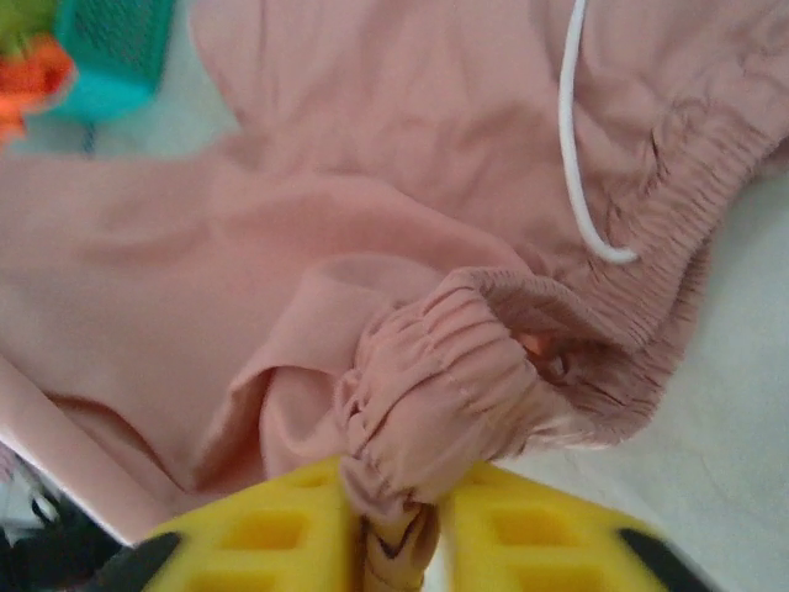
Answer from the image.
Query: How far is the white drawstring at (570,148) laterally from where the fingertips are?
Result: right: 3.1 in
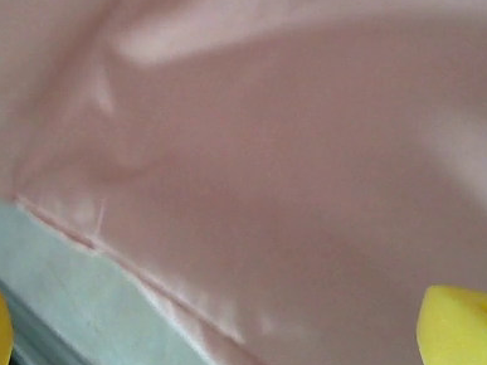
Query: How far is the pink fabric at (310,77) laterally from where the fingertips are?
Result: right: 1.7 in
